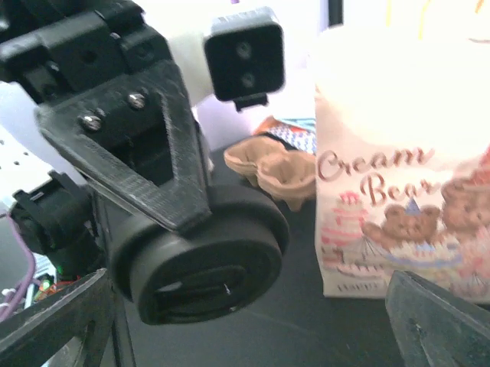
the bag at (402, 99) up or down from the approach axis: up
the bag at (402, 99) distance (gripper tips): 17 cm
